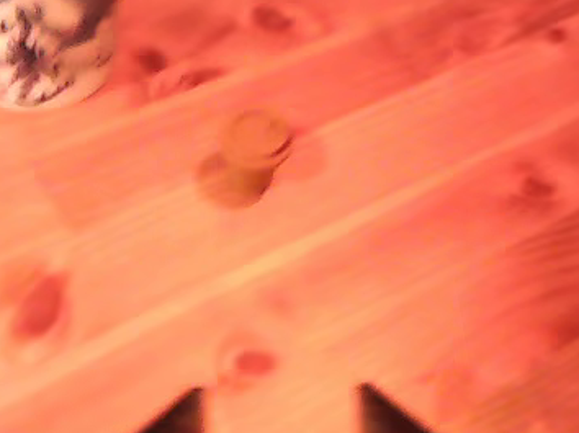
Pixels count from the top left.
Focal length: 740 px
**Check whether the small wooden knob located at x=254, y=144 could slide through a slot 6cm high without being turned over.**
Yes.

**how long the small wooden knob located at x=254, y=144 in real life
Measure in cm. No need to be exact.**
The true length of the small wooden knob located at x=254, y=144, not its pixel size, is 5cm.

